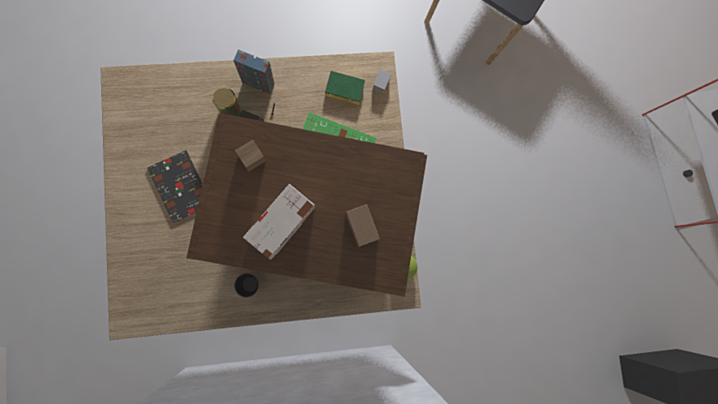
Question: Can you tell how far the can at column 226, row 101 is from the camera? Measure in m.
Answer: Around 1.46m.

Question: What's the depth to the block at column 250, row 155? Measure in m.
Answer: 0.99m from the camera.

Question: The sponge at column 344, row 88 is how far from the camera? Measure in m.
Answer: 1.58m or so.

Question: i need the depth for pixel column 387, row 232
Measure in m.
Answer: I'd say 1.04m.

